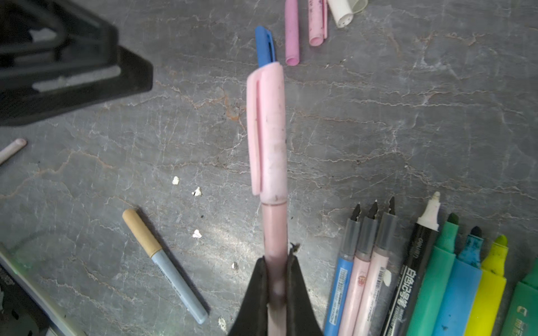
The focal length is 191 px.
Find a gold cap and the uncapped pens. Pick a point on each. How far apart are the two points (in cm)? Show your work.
Gold cap: pixel (142, 231), depth: about 20.4 cm
Uncapped pens: pixel (463, 285), depth: about 13.4 cm
Gap across the image: about 27.5 cm
Depth gap = 20.4 - 13.4 = 7.0 cm
Total distance = sqrt(gap across the image^2 + depth gap^2) = sqrt(27.5^2 + 7.0^2) = 28.4 cm
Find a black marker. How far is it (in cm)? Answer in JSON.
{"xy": [409, 279], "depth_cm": 14.2}
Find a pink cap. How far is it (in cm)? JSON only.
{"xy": [269, 127], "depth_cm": 7.9}
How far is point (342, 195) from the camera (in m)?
0.170
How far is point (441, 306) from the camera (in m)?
0.138
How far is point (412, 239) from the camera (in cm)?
14.7
